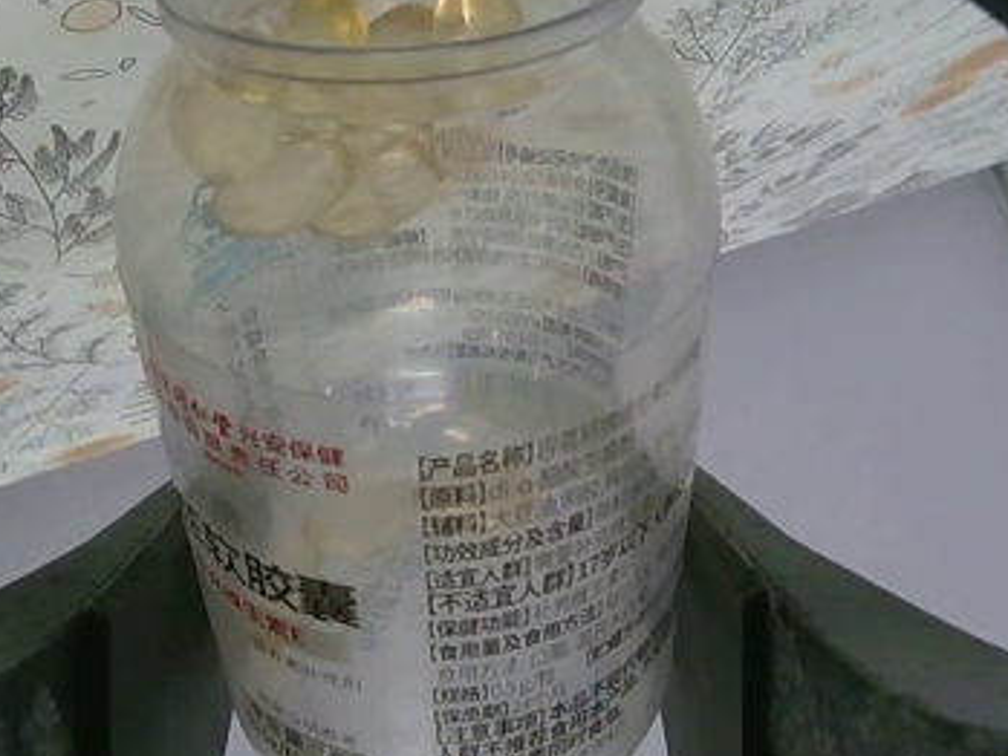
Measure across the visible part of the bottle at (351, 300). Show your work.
Real size ~ 4.3 cm
Edge pixels: (131, 300), (706, 300)
Size in the image = 706 - 131 = 575 px
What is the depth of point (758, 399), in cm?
67.0
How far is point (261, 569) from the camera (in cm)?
9.1
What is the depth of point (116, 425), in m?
0.500
